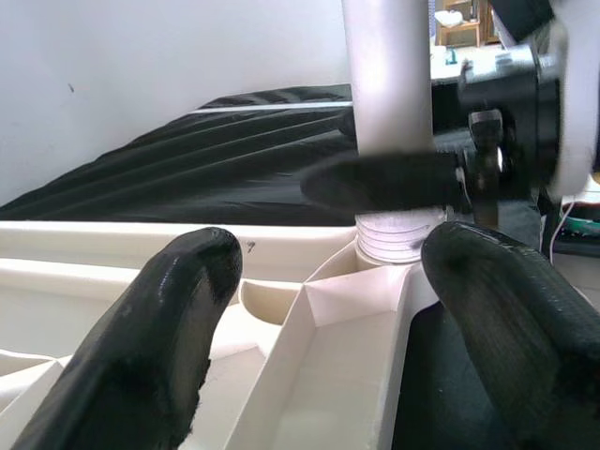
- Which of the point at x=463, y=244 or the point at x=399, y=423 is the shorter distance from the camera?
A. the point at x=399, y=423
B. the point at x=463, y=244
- B
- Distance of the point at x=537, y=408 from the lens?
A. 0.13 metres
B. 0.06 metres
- B
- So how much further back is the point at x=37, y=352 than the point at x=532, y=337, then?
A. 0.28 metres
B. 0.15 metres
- B
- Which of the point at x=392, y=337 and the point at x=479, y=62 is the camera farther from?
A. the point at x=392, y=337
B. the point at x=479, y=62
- A
